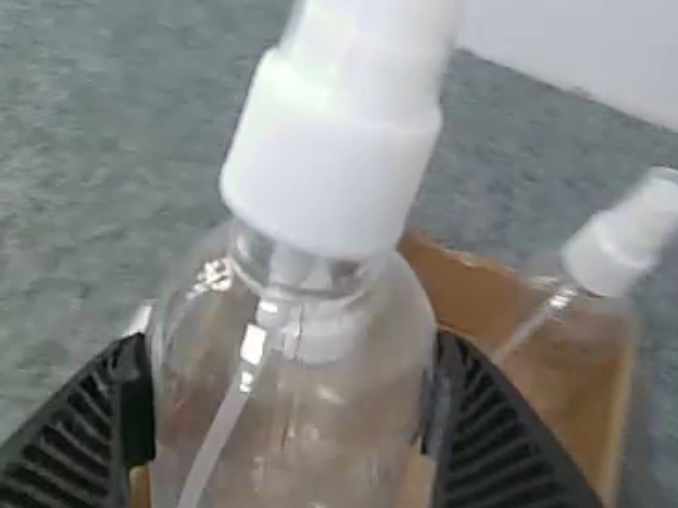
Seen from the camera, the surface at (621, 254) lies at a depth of 29.7 centimetres.
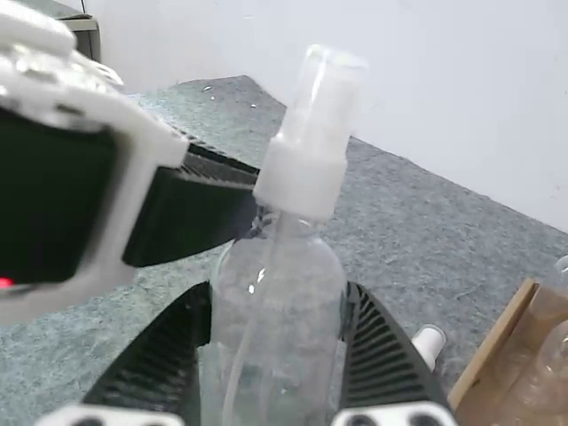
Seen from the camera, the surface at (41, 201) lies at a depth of 8.6 centimetres.
